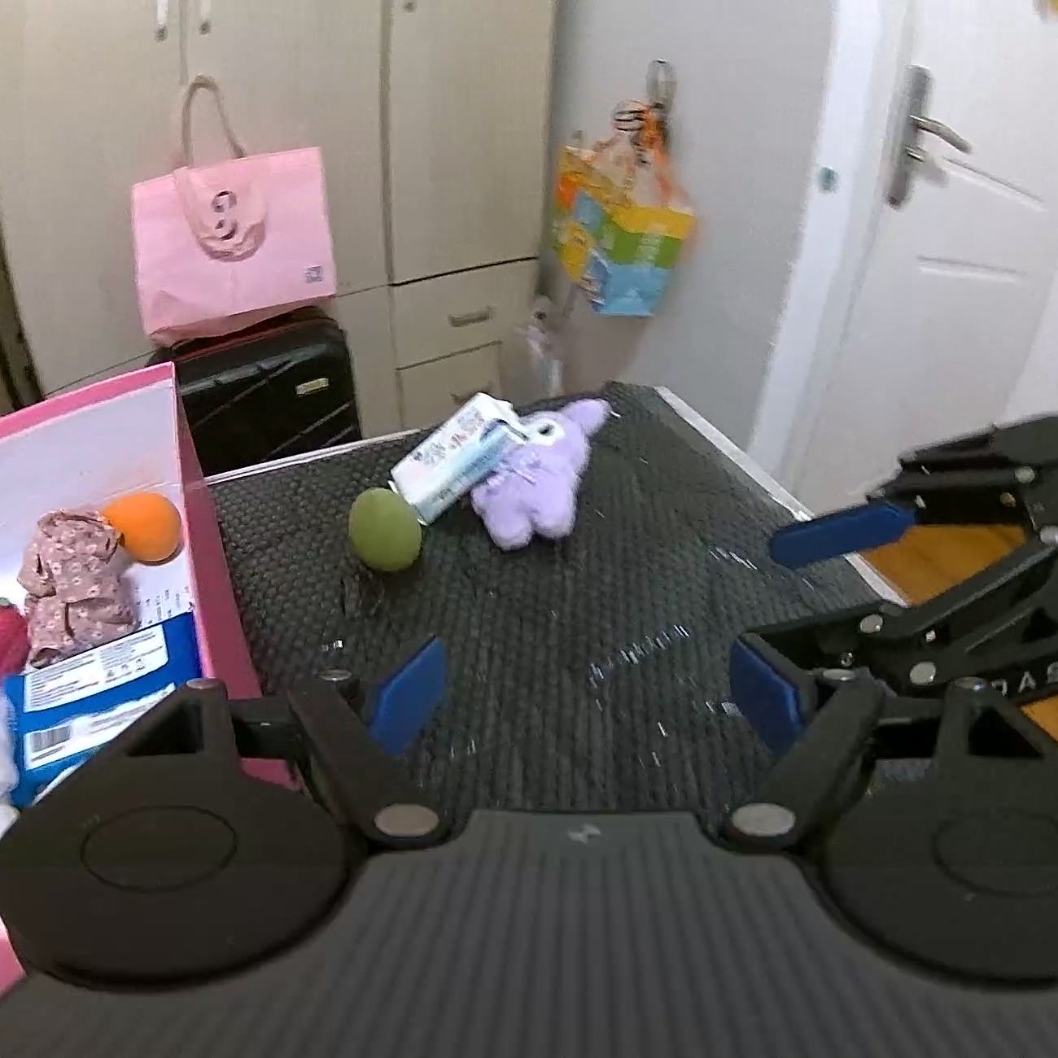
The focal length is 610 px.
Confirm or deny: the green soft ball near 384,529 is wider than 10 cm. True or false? False
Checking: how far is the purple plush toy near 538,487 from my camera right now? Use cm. Estimated at 34.6 cm.
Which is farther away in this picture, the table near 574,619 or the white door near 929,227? The white door, it's more distant.
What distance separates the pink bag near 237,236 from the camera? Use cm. Its depth is about 75.4 cm.
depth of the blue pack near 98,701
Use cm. Roughly 21.0 cm from the viewpoint.
